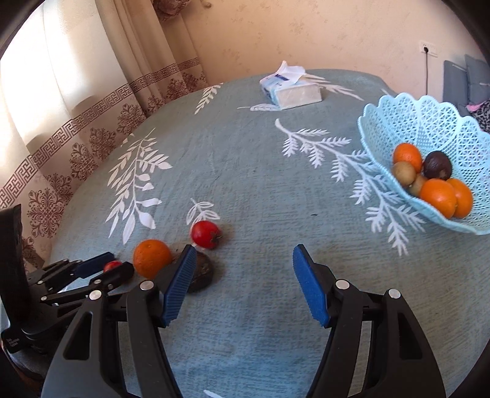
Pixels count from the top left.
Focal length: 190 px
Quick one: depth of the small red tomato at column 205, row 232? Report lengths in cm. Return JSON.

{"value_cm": 15.9}

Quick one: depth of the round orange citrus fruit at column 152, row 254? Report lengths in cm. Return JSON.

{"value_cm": 14.7}

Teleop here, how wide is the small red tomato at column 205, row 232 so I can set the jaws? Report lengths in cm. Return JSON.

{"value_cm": 2.7}

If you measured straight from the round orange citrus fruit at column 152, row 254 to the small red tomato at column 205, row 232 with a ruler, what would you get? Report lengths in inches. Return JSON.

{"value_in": 2.0}

